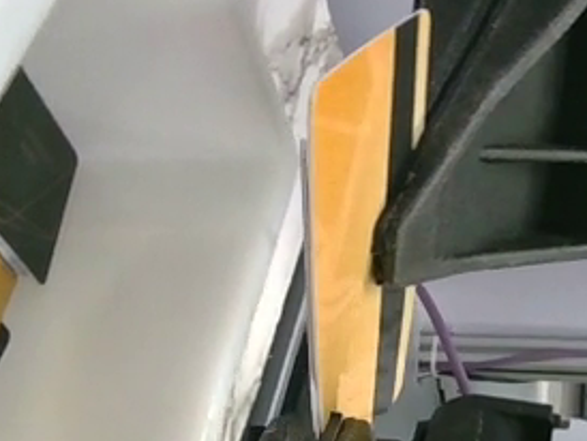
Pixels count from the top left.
How far is point (549,22) from point (262,99) (m)?
About 0.098 m.
What's nearer the camera in this picture, point (46,108) or point (446,22)?
Pretty sure it's point (446,22).
I need the actual distance from point (176,225) to point (46,108), not the on-screen one. Answer in m.
Approximately 0.055 m.
Which one is closer to the lens, point (549,22) or point (176,225), in this image?
Point (549,22) is closer.
Say the depth of point (262,99). Answer in m.
It's 0.250 m away.
I'd like to know the distance between point (446,22) and point (114,242). Answer in m.
Approximately 0.124 m.
